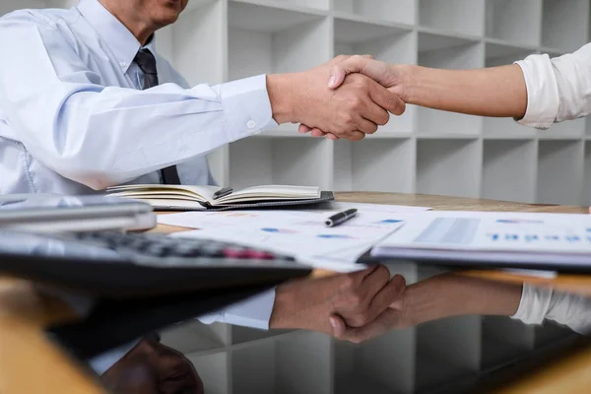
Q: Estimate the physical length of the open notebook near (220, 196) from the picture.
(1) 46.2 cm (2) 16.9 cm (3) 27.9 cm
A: 3
